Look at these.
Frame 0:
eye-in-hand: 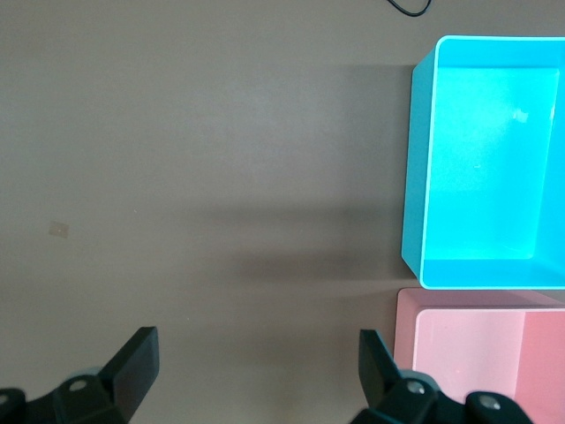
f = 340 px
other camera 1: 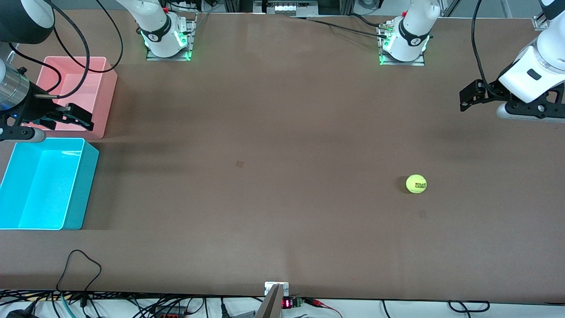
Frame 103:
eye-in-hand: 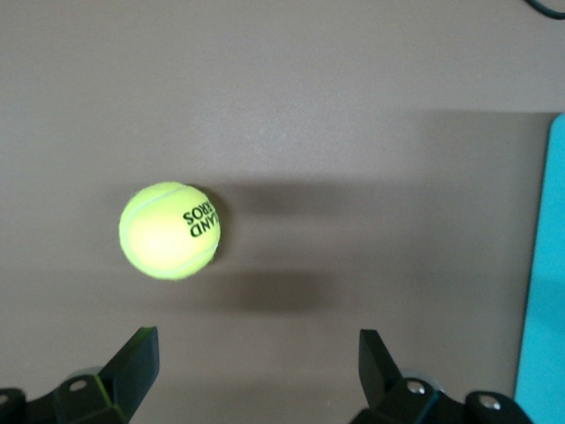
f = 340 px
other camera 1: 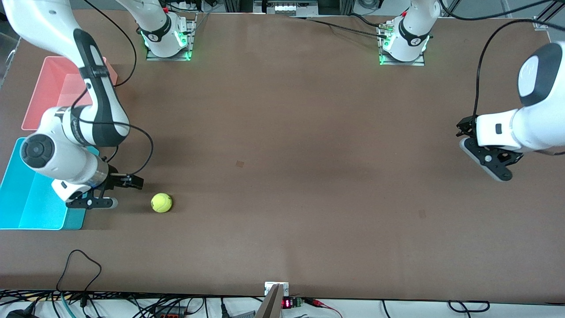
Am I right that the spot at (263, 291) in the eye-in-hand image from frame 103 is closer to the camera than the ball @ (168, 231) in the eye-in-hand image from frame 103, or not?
No.
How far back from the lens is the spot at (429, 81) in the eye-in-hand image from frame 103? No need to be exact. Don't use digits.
Two hundred sixty-three millimetres.
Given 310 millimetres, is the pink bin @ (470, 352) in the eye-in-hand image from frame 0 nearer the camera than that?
No.
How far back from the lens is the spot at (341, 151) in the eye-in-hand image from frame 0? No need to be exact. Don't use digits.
Five hundred thirty-one millimetres.
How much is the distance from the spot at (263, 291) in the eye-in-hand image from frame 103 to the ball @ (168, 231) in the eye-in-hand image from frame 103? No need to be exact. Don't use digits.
One hundred ten millimetres.
